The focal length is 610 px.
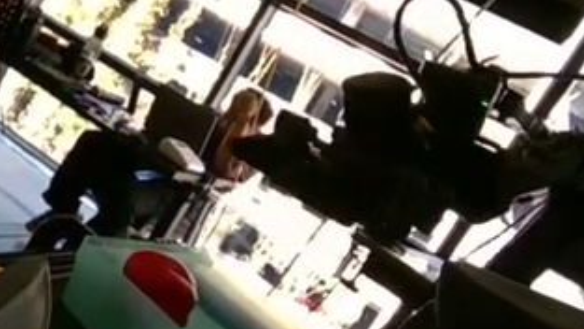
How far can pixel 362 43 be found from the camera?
10.683 feet

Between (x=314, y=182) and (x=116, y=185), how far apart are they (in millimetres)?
1875

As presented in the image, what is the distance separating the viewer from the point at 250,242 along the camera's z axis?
10.269ft

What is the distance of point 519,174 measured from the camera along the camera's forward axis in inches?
22.15

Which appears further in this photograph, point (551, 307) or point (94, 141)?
point (94, 141)

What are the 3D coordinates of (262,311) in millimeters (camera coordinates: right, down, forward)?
(-37, 172, 708)

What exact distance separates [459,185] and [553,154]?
0.092 meters

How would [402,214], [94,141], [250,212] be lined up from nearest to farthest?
[402,214]
[94,141]
[250,212]

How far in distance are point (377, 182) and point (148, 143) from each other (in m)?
1.782

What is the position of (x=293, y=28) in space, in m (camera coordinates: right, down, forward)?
(-0.005, -0.728, 3.353)

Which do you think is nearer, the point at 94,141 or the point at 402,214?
the point at 402,214

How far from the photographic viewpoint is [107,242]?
57.8 cm

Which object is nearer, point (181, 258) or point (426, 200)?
point (426, 200)

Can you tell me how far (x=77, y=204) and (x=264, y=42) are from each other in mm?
1506

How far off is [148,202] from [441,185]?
5.951 feet

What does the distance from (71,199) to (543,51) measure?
7.538 ft

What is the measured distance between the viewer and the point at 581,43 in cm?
308.2

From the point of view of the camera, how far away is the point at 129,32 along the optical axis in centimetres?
347.0

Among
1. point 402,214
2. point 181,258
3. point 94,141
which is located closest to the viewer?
point 402,214

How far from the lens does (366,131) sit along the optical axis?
51.7cm

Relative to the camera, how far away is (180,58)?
3.423 metres

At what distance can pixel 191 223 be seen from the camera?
2.417m

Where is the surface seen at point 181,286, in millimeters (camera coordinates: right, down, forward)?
(-100, 111, 539)
